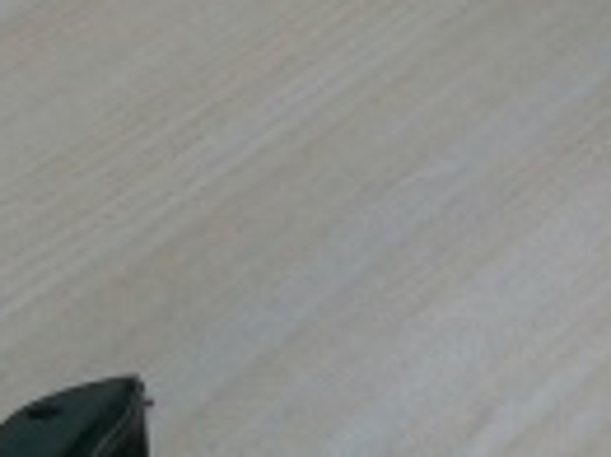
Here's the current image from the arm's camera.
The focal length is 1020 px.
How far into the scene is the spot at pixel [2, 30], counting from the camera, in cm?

roughly 18.6 cm

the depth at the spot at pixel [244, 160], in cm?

roughly 16.5 cm

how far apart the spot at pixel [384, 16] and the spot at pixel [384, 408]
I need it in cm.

roughly 7.7 cm

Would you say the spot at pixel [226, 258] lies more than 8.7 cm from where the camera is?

yes

